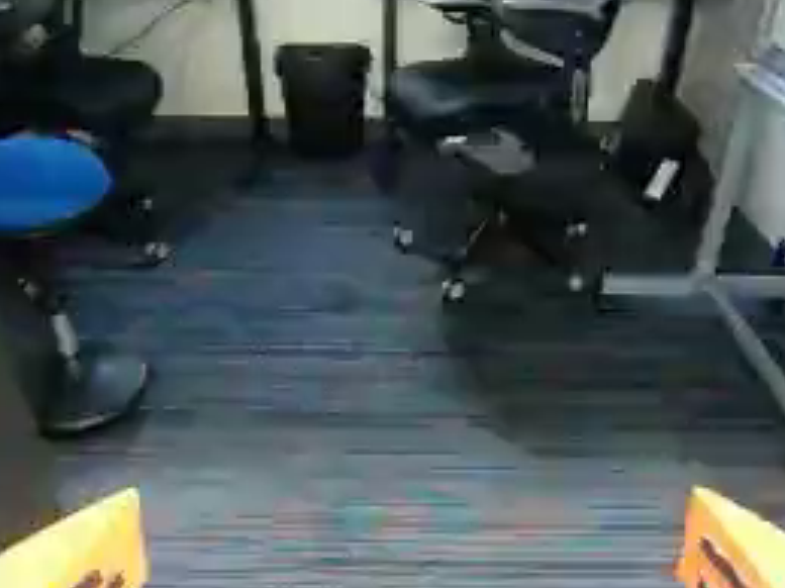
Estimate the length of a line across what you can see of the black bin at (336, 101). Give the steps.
Real span ≈ 31.5 cm
Opposite edges: (286, 101), (365, 101)
Span in the image = 365 - 286 = 79 px
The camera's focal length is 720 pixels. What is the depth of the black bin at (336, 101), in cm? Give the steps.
Depth = focal length * real span / span in the image = 720 * 31.5 / 79 = 287.1 cm
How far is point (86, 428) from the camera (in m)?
1.521
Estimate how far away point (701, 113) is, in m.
2.699
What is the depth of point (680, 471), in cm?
148.6
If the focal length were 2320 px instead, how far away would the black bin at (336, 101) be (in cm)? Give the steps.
Depth = focal length * real span / span in the image = 2320 * 31.5 / 79 = 925.1 cm
